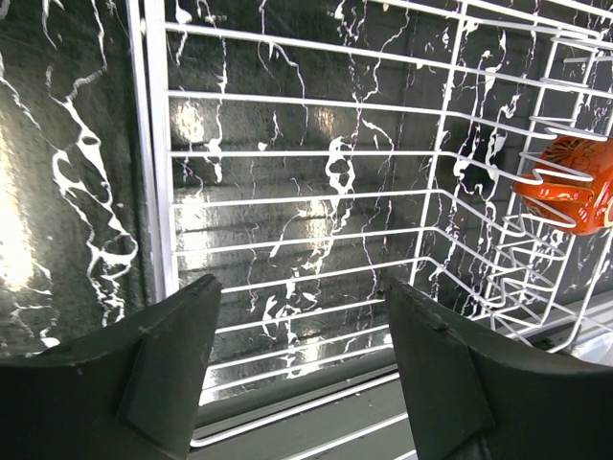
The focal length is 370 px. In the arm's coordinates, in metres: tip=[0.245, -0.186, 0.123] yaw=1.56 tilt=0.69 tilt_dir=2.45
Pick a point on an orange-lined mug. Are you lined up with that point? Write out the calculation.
Orange-lined mug: at (586, 203)
Spot straight below the gripper: (224, 209)
Error right in the picture ≈ 0.253 m
Error up in the picture ≈ -0.002 m
Picture right, in the arm's axes = (cos(yaw), sin(yaw)) = (cos(1.56), sin(1.56)) = (0.011, 1.000)
Picture up, in the arm's axes = (-sin(yaw), cos(yaw)) = (-1.000, 0.011)
Move = error right × picture right + error up × picture up = 0.253 × (0.011, 1.000) + (-0.002) × (-1.000, 0.011) = (0.005, 0.253) m
Goal = tip + move = (0.245, -0.186) + (0.005, 0.253) = (0.250, 0.067) m
Distance to move = √(0.005² + 0.253²) = 0.253 m
Lined up (within 0.02 m)? 0.253 ≥ 0.02, so no
